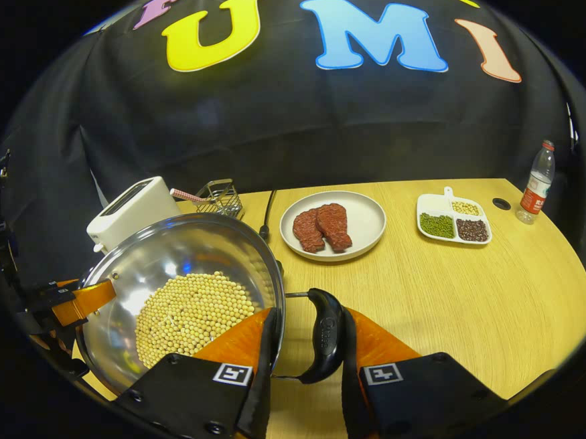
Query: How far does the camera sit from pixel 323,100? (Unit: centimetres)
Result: 46.0
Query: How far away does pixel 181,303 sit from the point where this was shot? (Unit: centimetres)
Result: 21.1
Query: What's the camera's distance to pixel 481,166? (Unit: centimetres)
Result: 45.6
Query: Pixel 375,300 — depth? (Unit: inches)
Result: 11.1
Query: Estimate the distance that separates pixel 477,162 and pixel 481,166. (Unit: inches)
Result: 1.0
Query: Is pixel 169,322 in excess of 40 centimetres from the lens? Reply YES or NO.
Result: NO.
